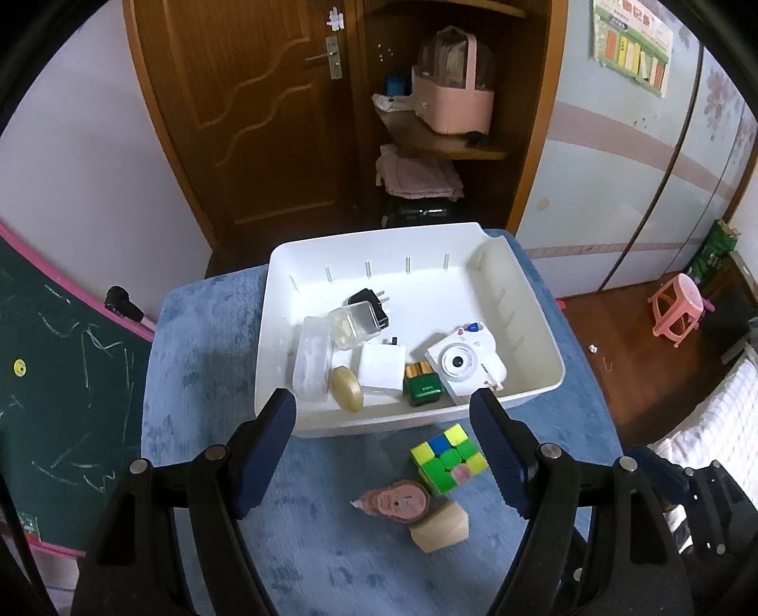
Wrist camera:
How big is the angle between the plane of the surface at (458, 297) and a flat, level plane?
0 deg.
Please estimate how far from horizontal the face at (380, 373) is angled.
2 deg.
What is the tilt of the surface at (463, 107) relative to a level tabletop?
90 deg.
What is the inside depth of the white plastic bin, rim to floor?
3.0 inches.
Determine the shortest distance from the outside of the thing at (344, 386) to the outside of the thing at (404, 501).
3.5 inches.
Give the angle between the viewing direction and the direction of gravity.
35 deg.
